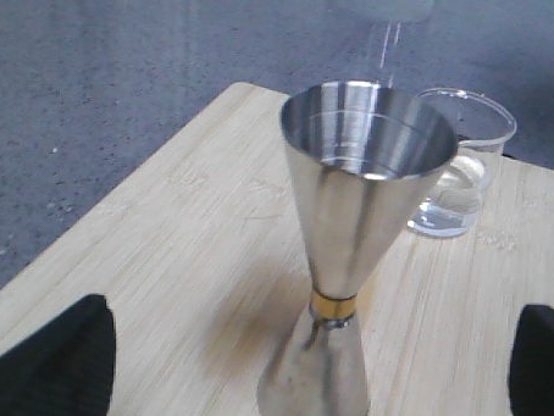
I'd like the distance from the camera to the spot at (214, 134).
Around 0.351 m
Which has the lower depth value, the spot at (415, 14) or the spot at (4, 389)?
The spot at (4, 389)
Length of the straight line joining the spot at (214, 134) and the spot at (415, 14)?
Around 0.343 m
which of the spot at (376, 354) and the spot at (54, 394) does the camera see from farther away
The spot at (376, 354)
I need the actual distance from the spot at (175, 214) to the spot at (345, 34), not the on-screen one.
Around 0.313 m
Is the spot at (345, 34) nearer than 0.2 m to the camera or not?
No
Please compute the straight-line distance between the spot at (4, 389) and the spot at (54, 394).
Around 0.011 m
